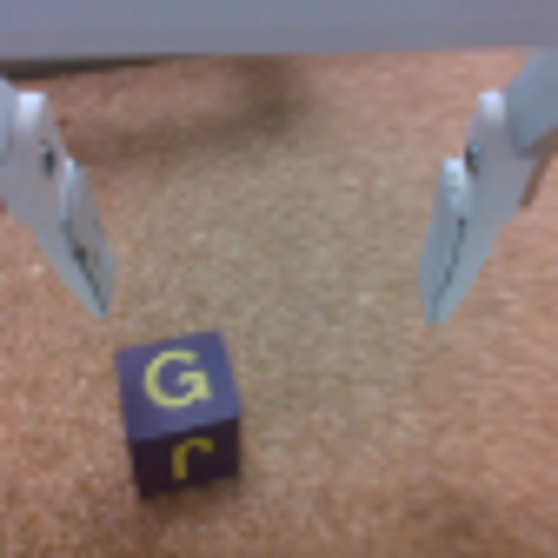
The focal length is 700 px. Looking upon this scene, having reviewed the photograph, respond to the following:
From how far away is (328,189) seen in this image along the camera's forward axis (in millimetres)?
330

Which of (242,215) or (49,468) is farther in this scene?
(242,215)

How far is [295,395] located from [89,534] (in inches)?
3.26

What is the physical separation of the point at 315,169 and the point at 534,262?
4.34 inches

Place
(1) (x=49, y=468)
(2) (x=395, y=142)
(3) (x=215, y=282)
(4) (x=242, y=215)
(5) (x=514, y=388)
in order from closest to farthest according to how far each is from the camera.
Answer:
(1) (x=49, y=468)
(5) (x=514, y=388)
(3) (x=215, y=282)
(4) (x=242, y=215)
(2) (x=395, y=142)

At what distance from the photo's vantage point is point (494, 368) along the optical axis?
0.871 ft

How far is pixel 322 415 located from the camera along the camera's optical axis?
0.250 metres

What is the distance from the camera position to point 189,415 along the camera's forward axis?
0.684 feet

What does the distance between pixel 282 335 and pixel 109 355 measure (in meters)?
0.066

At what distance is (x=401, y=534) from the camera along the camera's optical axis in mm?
222

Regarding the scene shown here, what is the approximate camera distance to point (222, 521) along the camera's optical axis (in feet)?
0.735

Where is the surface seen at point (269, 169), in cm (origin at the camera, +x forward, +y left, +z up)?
(34.0, 0.8, 5.4)

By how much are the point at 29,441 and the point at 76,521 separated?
0.116 ft

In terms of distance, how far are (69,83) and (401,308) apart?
229 millimetres

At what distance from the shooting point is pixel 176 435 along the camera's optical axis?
206 millimetres

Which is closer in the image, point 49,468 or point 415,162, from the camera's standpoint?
point 49,468

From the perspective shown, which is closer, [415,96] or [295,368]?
[295,368]

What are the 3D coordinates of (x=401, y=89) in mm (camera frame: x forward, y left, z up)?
(385, -64, 105)

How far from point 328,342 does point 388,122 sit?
5.76 inches

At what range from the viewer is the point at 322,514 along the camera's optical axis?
22.6 centimetres

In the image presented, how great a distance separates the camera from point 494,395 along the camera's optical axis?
25.8cm

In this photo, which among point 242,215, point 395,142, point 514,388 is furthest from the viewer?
point 395,142

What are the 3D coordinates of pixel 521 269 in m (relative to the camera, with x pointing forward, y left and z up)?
(0.300, -0.101, 0.005)
